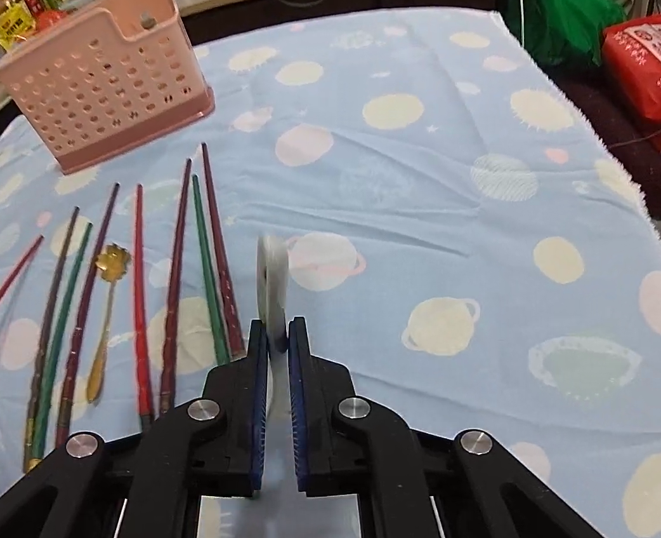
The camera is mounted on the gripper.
From this vantage point, how far off is point (433, 210)? Answer in cm. No need to be exact.

25 centimeters or so.

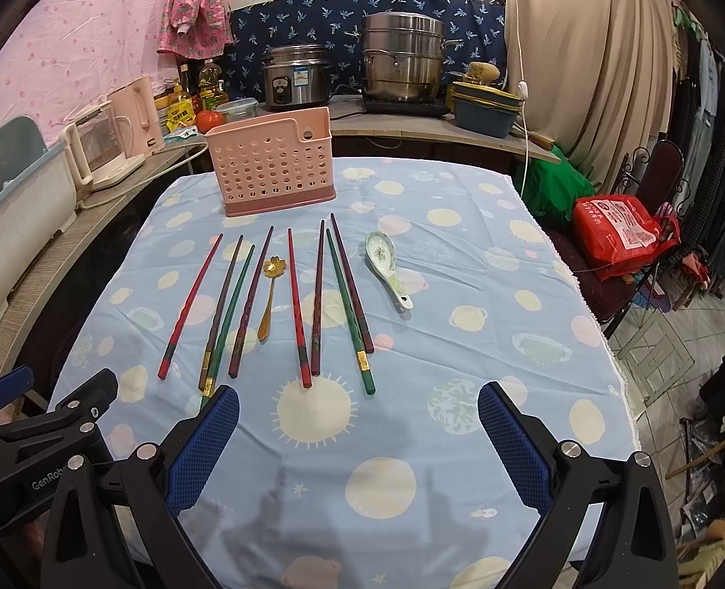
From this vantage point, how far off is point (490, 108)? Answer in cm. No need to be exact.

66 centimeters or so.

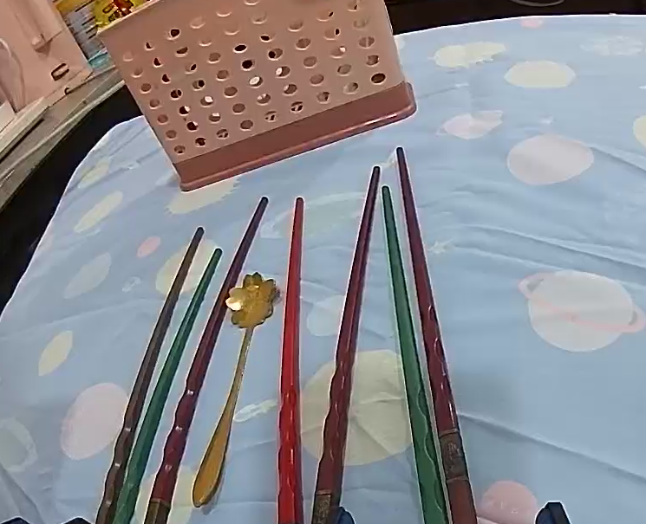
From this vantage point, how far off is point (137, 61)? Answer in cm. No need to be exact.

35 centimeters or so.

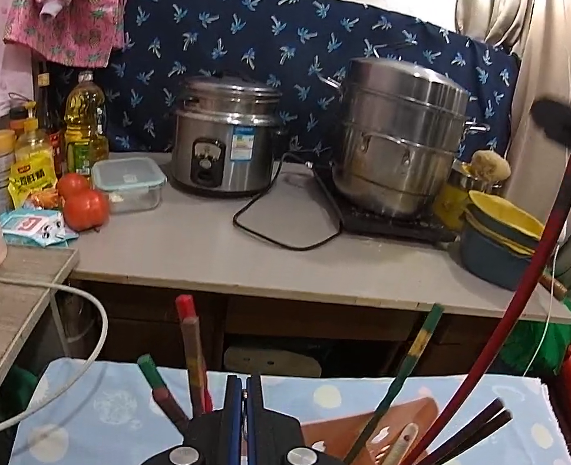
From this vantage point, how far off is point (223, 435)? Answer in cm. No need to be exact.

8 centimeters or so.

